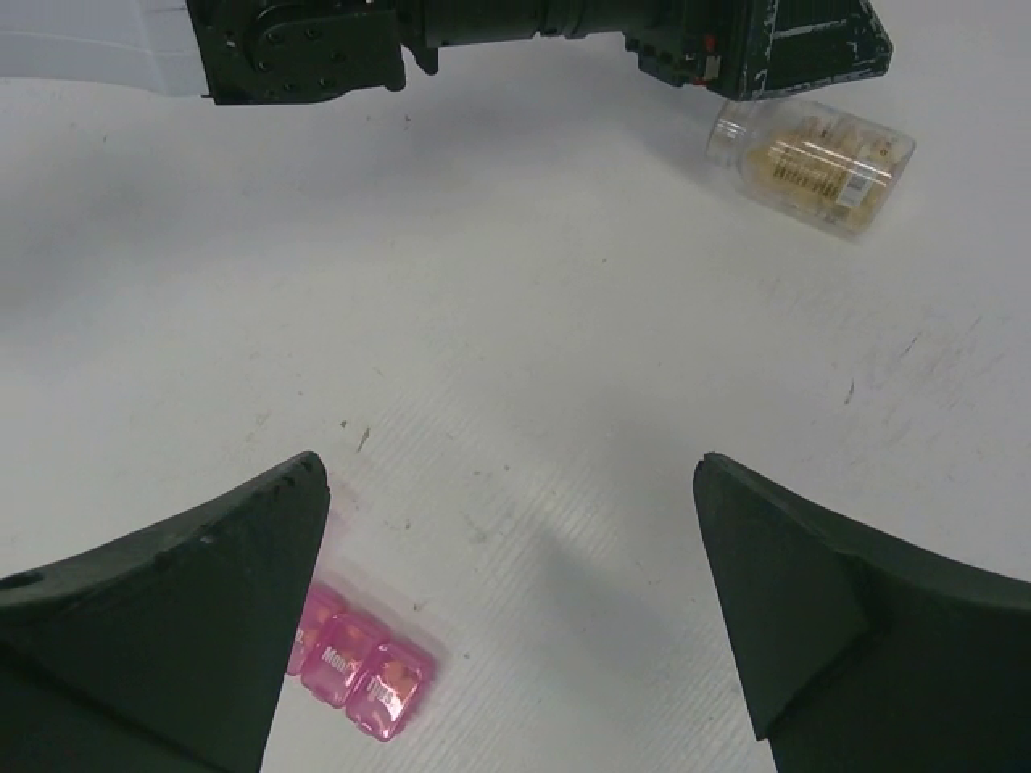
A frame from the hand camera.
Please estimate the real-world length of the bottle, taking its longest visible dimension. 0.099 m
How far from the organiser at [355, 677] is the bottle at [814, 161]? 0.350 m
